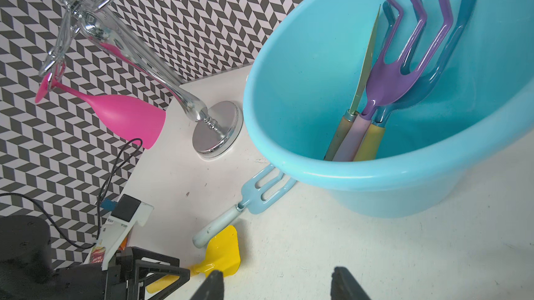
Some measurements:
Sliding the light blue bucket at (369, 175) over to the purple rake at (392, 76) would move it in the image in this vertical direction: up.
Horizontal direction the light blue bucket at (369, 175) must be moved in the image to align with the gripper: left.
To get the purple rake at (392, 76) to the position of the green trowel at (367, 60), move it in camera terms 2 centimeters left, 2 centimeters up and 1 centimeter forward.
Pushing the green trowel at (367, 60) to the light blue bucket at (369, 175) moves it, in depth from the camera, closer
